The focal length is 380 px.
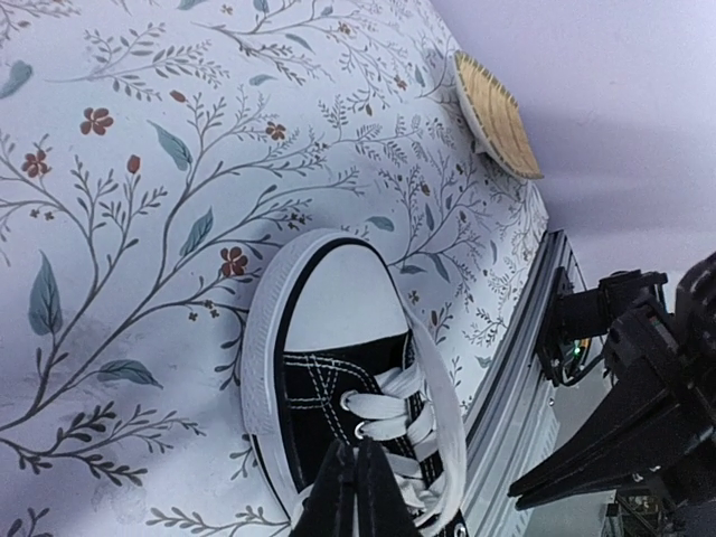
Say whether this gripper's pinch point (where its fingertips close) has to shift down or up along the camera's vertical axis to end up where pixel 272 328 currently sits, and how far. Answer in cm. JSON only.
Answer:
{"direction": "up", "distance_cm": 2.6}

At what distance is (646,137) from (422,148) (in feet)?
1.417

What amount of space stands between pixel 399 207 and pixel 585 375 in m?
0.450

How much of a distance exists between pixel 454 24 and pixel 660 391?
58.9 cm

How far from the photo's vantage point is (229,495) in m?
0.140

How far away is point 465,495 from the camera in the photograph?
0.246 m

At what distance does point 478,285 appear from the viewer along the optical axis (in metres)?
0.330

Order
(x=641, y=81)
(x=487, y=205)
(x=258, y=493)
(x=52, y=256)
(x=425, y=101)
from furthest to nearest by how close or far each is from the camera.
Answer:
(x=641, y=81), (x=487, y=205), (x=425, y=101), (x=258, y=493), (x=52, y=256)

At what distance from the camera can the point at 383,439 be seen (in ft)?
0.508

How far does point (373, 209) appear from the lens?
10.12 inches

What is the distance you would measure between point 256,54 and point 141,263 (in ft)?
0.524

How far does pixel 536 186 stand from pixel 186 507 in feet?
2.166

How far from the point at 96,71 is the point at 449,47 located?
18.75 inches

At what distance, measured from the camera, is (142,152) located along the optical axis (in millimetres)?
155

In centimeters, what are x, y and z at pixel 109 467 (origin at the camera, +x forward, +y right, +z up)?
(11.1, -9.4, -7.8)

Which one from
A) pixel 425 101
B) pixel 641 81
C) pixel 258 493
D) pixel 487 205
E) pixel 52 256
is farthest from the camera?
pixel 641 81

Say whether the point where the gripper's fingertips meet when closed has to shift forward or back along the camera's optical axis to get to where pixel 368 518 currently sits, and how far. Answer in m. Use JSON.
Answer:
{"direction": "back", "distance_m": 0.032}

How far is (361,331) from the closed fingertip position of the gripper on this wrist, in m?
0.073

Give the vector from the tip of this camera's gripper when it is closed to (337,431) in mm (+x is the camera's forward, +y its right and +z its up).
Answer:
(56, -8, -19)

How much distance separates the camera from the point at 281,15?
24.8 centimetres

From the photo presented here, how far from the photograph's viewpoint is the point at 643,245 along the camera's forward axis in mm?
557

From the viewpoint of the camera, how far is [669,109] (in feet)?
1.358

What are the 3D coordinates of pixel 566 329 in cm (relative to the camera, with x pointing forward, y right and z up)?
(43.0, 26.9, -8.4)

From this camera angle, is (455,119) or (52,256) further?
(455,119)

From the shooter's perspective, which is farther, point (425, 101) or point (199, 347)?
point (425, 101)

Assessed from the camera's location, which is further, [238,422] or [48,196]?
[238,422]

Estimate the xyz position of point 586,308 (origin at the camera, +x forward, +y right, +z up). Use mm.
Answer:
(412, 288, -55)
